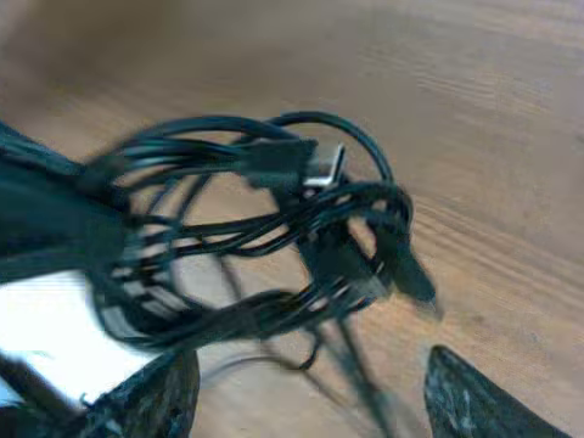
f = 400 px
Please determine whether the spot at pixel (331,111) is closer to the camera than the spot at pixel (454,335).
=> Nope
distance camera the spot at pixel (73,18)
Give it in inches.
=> 27.5 inches
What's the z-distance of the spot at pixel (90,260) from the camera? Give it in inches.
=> 4.5 inches
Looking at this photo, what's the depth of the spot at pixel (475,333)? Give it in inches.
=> 12.8 inches
